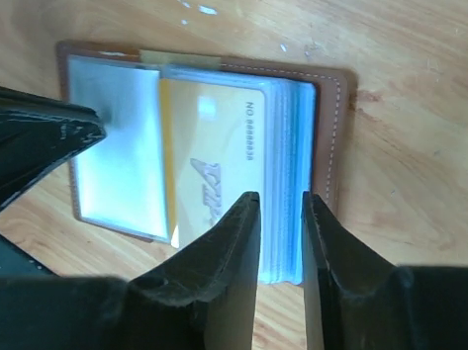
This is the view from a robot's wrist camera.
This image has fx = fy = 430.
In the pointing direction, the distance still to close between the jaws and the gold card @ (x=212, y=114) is 4.6 centimeters.
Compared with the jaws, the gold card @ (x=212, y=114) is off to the left.
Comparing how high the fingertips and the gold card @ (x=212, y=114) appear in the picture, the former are lower.
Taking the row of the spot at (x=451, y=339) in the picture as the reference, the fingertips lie above it.
